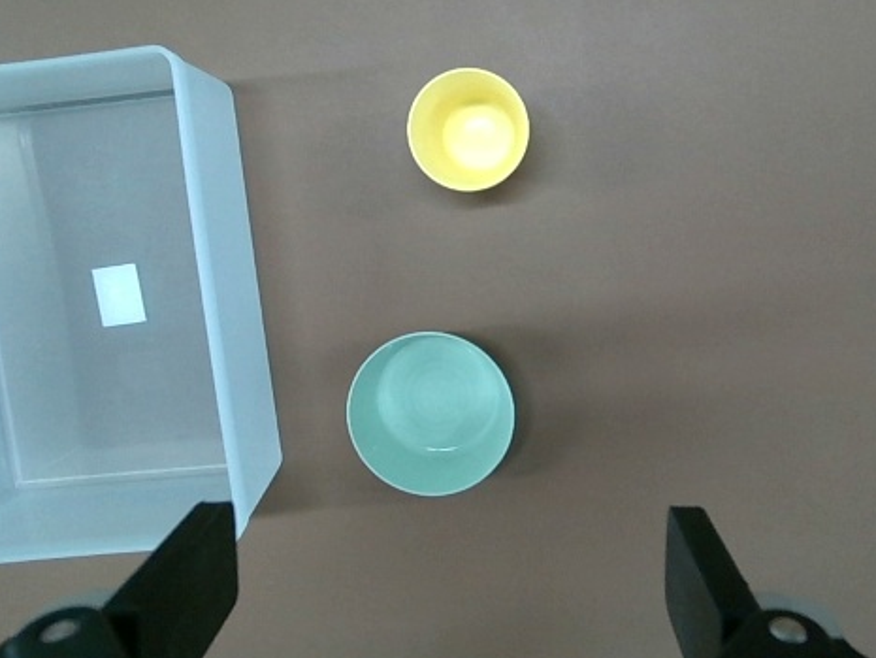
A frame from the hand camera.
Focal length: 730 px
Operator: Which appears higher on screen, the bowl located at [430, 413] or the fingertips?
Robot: The bowl located at [430, 413].
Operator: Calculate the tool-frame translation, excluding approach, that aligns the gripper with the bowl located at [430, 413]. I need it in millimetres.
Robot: 45 mm to the left / 105 mm down.
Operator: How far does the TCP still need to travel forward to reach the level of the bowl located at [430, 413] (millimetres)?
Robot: Approx. 391 mm.
